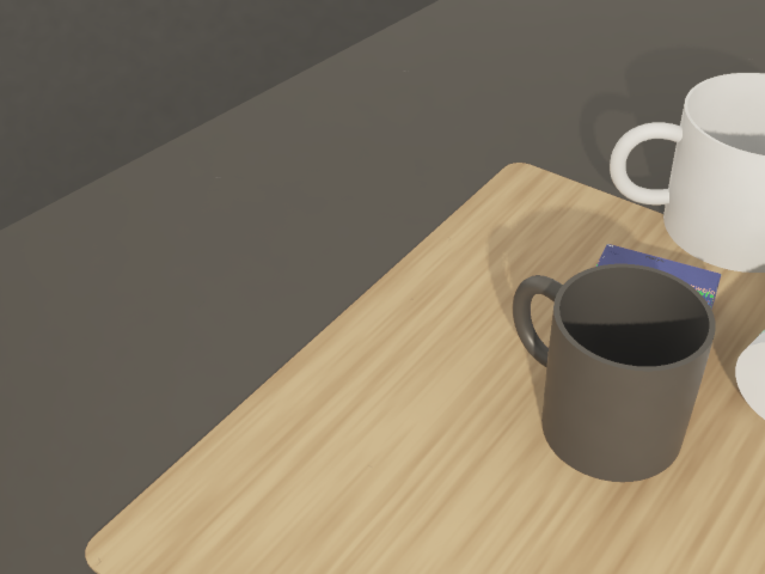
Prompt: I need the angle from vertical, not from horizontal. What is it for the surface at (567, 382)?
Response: 1°

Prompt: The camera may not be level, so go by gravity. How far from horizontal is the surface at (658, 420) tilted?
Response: 89°

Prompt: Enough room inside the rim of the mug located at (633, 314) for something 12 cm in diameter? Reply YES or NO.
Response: NO

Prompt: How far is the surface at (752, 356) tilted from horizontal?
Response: 90°

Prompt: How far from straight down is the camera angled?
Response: 49°

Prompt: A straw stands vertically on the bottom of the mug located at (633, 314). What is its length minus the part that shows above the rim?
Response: 8 cm

